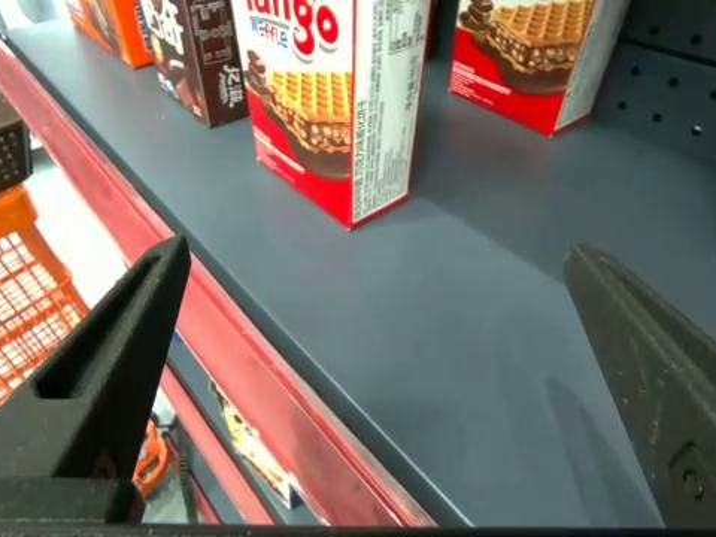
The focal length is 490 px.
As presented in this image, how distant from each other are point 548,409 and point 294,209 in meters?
0.173

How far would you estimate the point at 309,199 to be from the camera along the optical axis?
29.7 centimetres

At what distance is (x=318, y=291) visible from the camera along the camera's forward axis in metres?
0.247

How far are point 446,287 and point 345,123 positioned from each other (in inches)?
3.82

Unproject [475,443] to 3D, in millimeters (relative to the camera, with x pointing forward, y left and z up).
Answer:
(194, -46, -70)

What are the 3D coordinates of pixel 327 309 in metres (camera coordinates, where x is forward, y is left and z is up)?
(0.239, 0.015, -0.020)

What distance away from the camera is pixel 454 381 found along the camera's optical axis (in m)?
0.214

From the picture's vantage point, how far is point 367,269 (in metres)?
0.257

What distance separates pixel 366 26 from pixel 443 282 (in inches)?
4.98

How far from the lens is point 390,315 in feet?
0.779

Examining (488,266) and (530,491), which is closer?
(530,491)

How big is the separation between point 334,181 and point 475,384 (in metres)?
0.131

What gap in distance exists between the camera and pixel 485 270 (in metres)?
0.258

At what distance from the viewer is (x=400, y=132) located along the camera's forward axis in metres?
0.264

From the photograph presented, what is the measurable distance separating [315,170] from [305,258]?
2.12 inches

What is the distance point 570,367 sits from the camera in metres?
0.218

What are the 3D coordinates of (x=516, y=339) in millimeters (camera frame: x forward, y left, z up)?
(228, -74, -33)

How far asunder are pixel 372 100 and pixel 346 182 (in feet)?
0.149

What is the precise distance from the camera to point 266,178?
0.309 meters

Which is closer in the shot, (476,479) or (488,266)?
(476,479)
